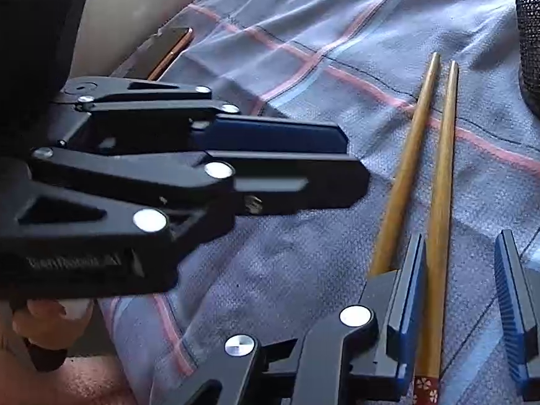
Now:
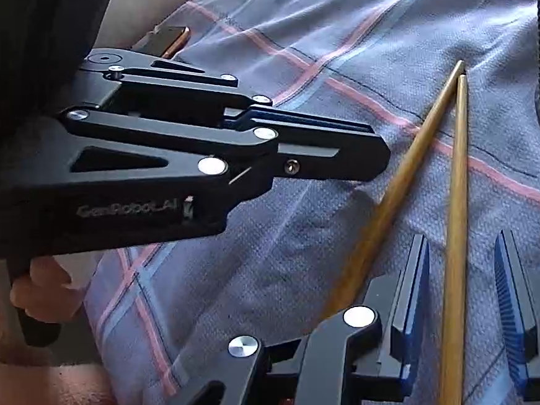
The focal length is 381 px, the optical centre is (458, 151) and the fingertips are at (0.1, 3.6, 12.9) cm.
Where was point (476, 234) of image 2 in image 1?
[465, 197]
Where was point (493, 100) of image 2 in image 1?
[480, 79]
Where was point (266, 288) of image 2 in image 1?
[273, 257]
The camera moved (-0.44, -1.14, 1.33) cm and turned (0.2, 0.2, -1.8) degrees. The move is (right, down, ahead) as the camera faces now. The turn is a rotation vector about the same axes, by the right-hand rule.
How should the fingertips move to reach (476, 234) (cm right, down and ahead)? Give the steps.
Match in image 1: (465, 197)
Lens distortion: small
Corrected for the turn = (465, 197) rotated by (-0.2, -0.2, 1.8) degrees = (462, 199)
Shift in y = 199 − 234 = -35 px
Pixels from centre = 199 − 151 = 48 px
Depth = (focal length × move down − pixels from centre × move ahead) / shift = (381 × (-1.14) − 48 × 1.33) / (-35) = (-434.34 − 63.84) / (-35) = -498.18 / (-35) = 14.2 cm
Right of the camera = (x − centre x) × depth / focal length = (476 − 458) × 14.2 / 381 = 0.7 cm
Down from the camera = (y − centre y) × depth / focal length = (234 − 151) × 14.2 / 381 = 3.1 cm
From the fingertips = (right, down, depth) − fingertips = (0.7, 3.1, 14.2) − (0.1, 3.6, 12.9) = (0.6, -0.5, 1.3) cm
Between the fingers? maybe
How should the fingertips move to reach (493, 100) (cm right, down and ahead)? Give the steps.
Match in image 1: (480, 79)
Lens distortion: small
Corrected for the turn = (480, 79) rotated by (-0.2, -0.2, 1.8) degrees = (481, 81)
Shift in y = 81 − 100 = -19 px
Pixels from centre = 81 − 151 = -70 px
Depth = (focal length × move down − pixels from centre × move ahead) / shift = (381 × (-1.14) − (-70) × 1.33) / (-19) = (-434.34 − (-93.1)) / (-19) = -341.24 / (-19) = 18.0 cm
Right of the camera = (x − centre x) × depth / focal length = (493 − 458) × 18.0 / 381 = 1.7 cm
Down from the camera = (y − centre y) × depth / focal length = (100 − 151) × 18.0 / 381 = -2.4 cm
From the fingertips = (right, down, depth) − fingertips = (1.7, -2.4, 18.0) − (0.1, 3.6, 12.9) = (1.6, -6.0, 5.1) cm
Between the fingers? no
